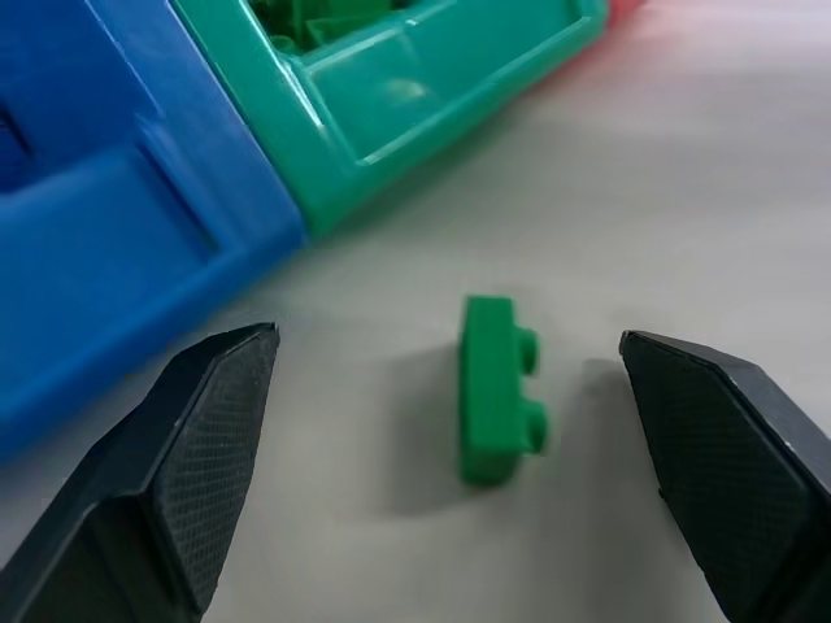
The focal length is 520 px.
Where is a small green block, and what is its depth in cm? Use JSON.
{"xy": [500, 391], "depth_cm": 8.8}
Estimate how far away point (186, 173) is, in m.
0.080
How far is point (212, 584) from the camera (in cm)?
6.9
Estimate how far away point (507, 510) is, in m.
0.089
